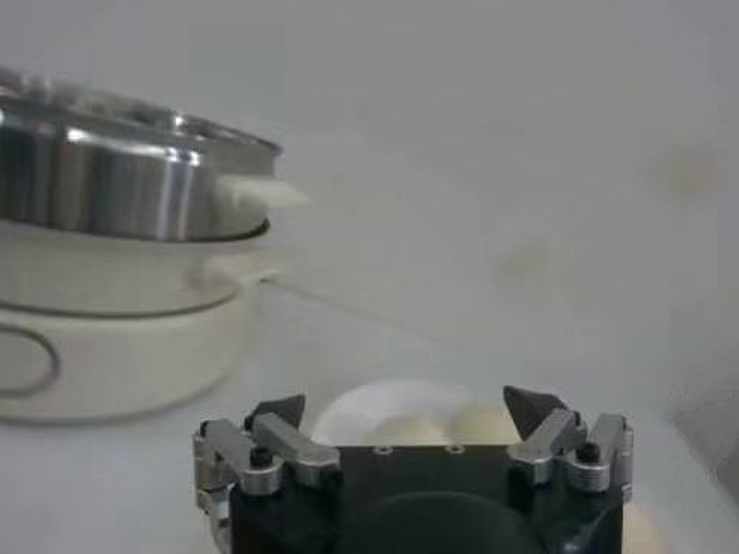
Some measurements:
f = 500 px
The z-distance from the camera to point (345, 231) is 0.712 metres.
The z-distance from the camera to point (438, 45) is 0.654 metres.
The z-distance from the camera to point (669, 337) is 0.630 metres.
The z-distance from the camera to point (542, 66) is 0.626 metres.
The z-distance from the camera to point (443, 292) is 0.691 metres.
The z-distance from the camera to point (333, 74) is 0.692 metres.
The z-distance from the camera to point (681, 241) is 0.613 metres.
The estimated distance from point (681, 241) to point (443, 292) is 0.309 metres.
